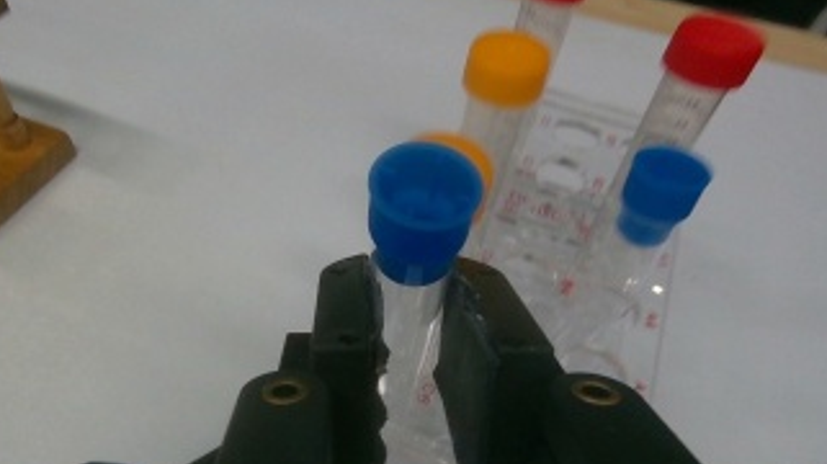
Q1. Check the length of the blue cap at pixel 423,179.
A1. ~0.8 inches

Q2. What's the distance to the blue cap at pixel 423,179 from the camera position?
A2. ~3.2 inches

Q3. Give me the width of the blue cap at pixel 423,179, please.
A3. ~0.6 inches

